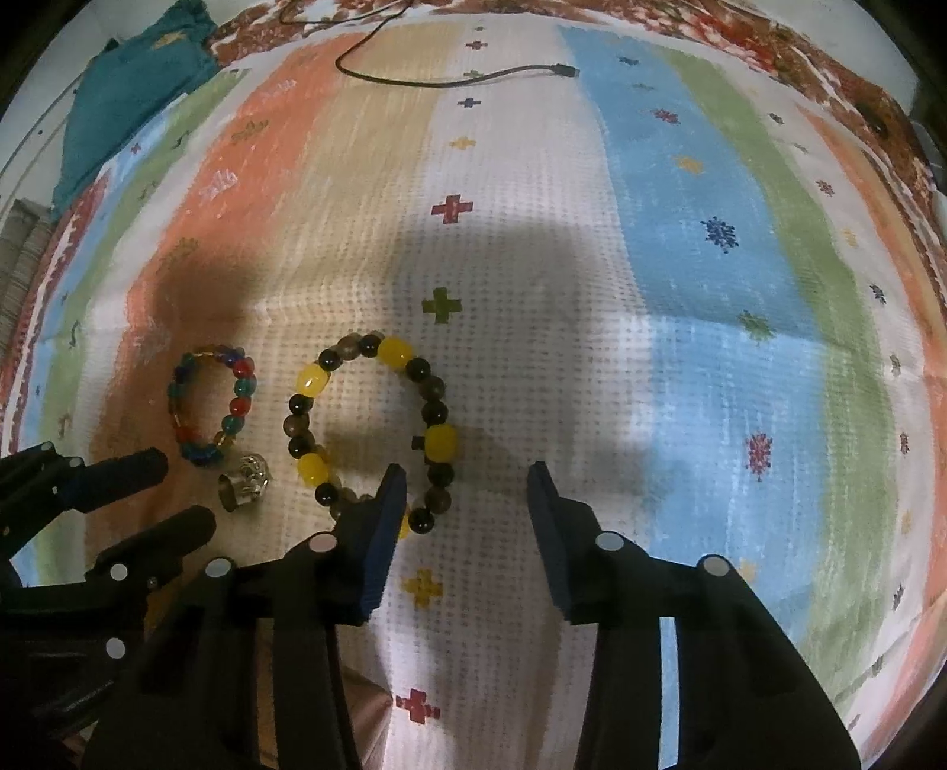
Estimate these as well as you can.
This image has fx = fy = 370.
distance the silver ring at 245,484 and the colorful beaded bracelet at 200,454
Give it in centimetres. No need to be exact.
Just about 3 centimeters.
